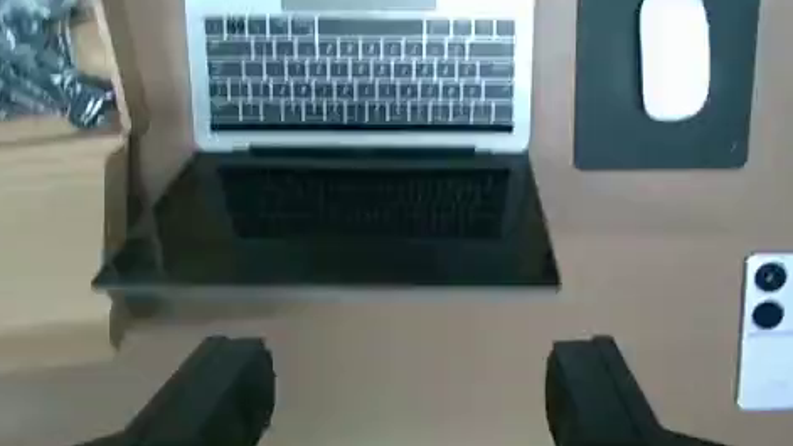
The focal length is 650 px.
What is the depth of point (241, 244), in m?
0.453
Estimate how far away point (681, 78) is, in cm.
56.8
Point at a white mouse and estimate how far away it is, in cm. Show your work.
Location: (674, 27)
Endpoints: (640, 56), (709, 53)
Span in pixels = √((709 - 640)² + (56 - 53)²) = 69 px
Physical span ≈ 5.9 cm
Distance = focal length × physical span / span in pixels = 650 × 5.9 / 69 = 55.6 cm
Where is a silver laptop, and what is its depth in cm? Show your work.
Location: (349, 27)
Endpoints: (187, 27), (532, 28)
Span in pixels = √((532 - 187)² + (28 - 27)²) = 345 px
Physical span ≈ 30.5 cm
Distance = focal length × physical span / span in pixels = 650 × 30.5 / 345 = 57.5 cm
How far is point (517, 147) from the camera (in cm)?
59.8
